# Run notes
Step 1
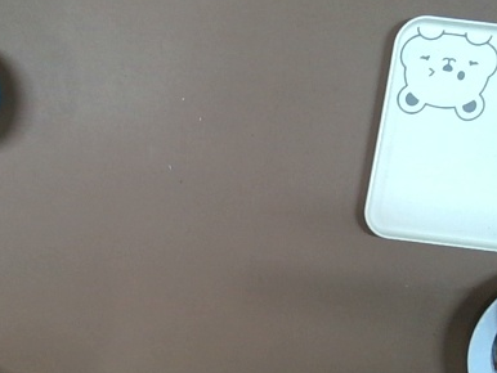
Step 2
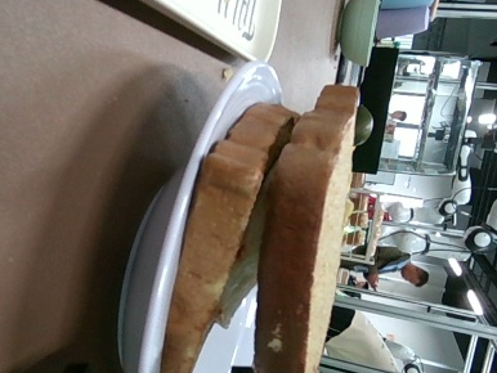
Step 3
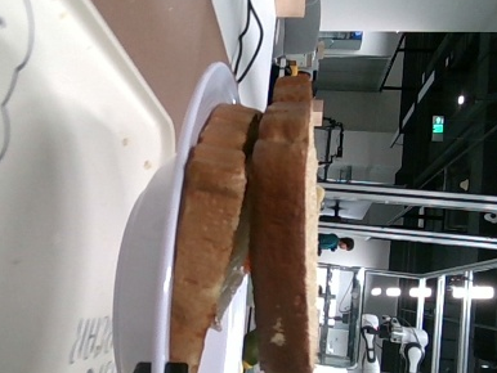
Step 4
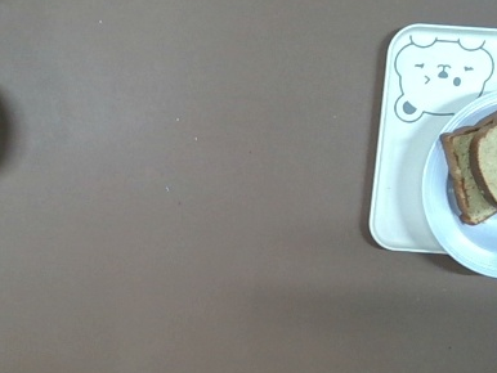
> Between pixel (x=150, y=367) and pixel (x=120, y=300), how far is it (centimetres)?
9.6
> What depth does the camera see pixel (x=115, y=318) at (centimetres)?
61.3
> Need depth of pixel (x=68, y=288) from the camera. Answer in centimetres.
60.7
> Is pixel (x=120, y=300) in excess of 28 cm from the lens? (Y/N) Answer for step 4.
Y
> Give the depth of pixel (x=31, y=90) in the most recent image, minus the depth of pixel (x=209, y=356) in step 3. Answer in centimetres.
31.7
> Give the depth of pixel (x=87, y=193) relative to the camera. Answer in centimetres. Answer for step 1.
62.3
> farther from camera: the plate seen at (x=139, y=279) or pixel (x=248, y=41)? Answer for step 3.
pixel (x=248, y=41)
